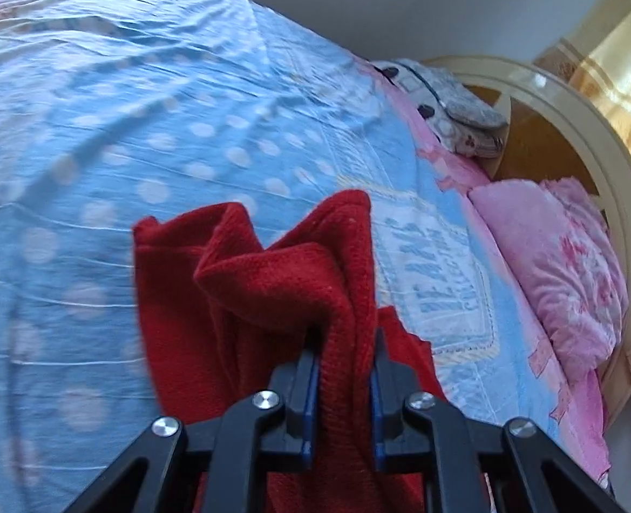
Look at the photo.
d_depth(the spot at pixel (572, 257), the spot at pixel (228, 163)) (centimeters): 30.6
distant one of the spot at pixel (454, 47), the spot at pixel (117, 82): spot at pixel (454, 47)
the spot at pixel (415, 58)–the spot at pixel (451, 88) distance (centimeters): 63.6
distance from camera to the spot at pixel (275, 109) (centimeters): 45.7
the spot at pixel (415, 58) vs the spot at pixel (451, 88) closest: spot at pixel (451, 88)
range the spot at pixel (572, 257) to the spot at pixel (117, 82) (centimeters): 95.8
